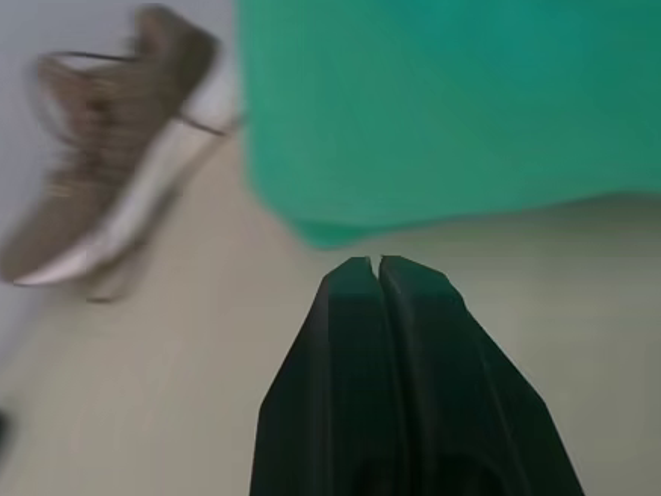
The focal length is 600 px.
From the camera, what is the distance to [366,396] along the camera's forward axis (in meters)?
0.06

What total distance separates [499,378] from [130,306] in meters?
0.40

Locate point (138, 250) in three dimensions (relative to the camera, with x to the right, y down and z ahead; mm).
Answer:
(-154, 2, 477)

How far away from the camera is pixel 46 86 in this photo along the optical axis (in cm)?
44.9

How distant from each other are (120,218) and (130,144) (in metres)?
0.06

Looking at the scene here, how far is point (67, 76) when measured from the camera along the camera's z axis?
17.69 inches

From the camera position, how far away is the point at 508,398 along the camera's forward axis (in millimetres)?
65

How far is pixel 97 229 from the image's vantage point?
1.530 ft

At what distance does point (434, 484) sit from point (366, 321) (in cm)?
2.0

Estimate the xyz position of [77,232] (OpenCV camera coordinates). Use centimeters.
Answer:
(-19.6, -1.3, 46.1)

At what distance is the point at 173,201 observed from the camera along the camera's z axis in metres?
0.49

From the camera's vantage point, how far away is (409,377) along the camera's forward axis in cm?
6.7

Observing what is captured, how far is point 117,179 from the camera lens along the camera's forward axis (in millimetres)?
473

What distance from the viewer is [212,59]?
507 mm

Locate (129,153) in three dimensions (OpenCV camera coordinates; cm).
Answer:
(-16.2, -7.6, 47.5)

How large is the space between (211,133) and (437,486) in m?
0.47

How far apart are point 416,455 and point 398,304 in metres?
0.02
